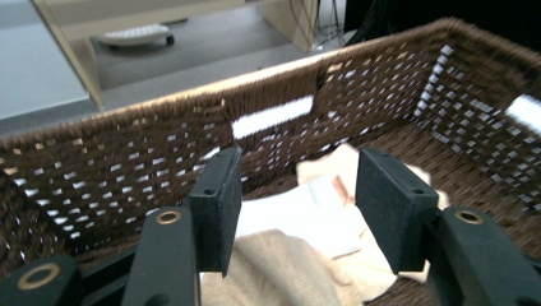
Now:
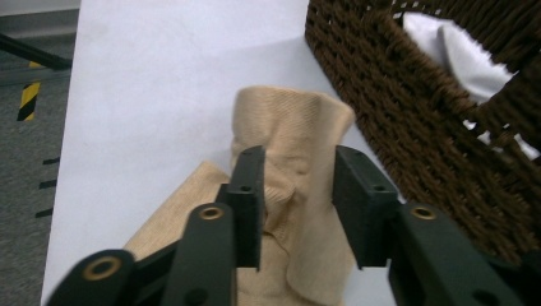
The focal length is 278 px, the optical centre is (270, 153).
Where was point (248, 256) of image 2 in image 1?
on the gripper
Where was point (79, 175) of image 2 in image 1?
out of view
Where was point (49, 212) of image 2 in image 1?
out of view
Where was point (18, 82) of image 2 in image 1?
out of view
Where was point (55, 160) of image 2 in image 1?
out of view
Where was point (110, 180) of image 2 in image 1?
out of view
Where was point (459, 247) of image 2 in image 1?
on the gripper
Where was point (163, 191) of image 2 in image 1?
out of view
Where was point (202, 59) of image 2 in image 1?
out of view
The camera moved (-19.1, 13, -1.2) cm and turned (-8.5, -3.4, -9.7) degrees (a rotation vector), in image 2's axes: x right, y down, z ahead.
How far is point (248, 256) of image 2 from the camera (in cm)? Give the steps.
Same point in image 1: it moves with the camera, so can't triangulate
Depth ≈ 7.8 cm
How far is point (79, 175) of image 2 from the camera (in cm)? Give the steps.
Same point in image 1: out of view, so can't triangulate
Depth ≈ 17.5 cm
